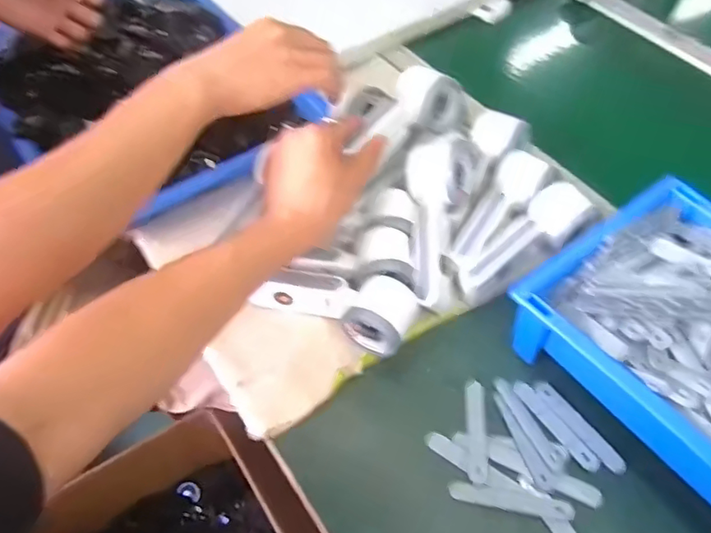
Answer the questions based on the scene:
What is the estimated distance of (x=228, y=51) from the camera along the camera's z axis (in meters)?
0.499

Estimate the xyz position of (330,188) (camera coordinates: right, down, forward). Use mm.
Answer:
(-19, -64, 481)

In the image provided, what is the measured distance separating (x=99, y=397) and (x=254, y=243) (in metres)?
0.151

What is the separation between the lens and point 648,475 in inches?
17.00

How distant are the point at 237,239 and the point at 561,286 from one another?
26.8 centimetres

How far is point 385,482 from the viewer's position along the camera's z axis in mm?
452

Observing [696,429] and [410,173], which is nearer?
[696,429]

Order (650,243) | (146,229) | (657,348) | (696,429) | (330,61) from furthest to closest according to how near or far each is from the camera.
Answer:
(146,229), (330,61), (650,243), (657,348), (696,429)

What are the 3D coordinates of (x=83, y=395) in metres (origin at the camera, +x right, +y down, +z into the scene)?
(-0.166, 0.081, 0.354)

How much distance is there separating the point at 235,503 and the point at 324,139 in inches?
30.68

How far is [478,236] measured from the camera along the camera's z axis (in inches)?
21.87

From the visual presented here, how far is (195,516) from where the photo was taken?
0.997 meters

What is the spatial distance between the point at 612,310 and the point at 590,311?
1.7 cm

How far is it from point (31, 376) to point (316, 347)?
24.1cm

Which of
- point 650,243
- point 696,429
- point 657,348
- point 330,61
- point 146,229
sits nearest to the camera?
point 696,429

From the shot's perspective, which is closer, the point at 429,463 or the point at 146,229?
the point at 429,463

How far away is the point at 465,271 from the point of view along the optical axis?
0.529 metres

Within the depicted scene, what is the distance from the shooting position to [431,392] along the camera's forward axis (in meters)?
0.493

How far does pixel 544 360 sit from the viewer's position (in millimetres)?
500

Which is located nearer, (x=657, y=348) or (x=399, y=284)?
(x=657, y=348)

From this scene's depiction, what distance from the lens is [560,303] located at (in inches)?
18.30

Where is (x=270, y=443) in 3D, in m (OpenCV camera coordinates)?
(-0.073, 0.154, 0.479)

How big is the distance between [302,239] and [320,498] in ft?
0.695
